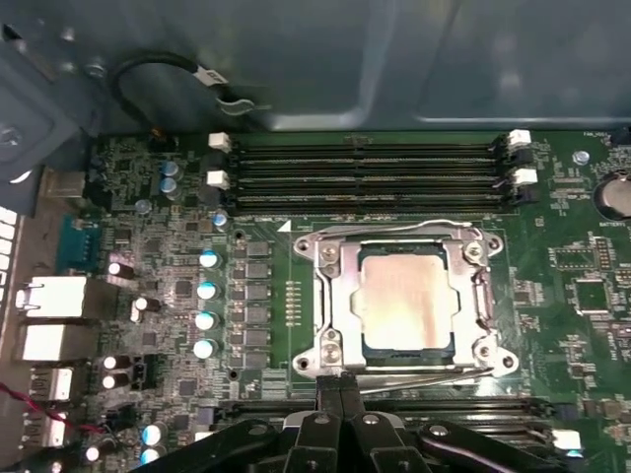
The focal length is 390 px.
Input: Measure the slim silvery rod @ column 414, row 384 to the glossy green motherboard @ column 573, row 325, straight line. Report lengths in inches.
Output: About 3.2 inches, straight-line.
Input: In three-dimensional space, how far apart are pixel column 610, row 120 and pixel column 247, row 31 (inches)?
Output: Somewhere around 7.4 inches.
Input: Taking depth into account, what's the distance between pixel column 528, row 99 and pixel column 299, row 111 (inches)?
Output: About 4.4 inches apart.
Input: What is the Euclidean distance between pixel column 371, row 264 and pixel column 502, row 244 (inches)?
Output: ~2.7 inches
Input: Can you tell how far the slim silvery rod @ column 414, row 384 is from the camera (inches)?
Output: That's 6.9 inches.
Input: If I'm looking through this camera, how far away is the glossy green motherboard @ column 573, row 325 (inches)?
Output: 7.2 inches or so.
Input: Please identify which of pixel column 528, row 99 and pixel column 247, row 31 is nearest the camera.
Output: That would be pixel column 247, row 31.
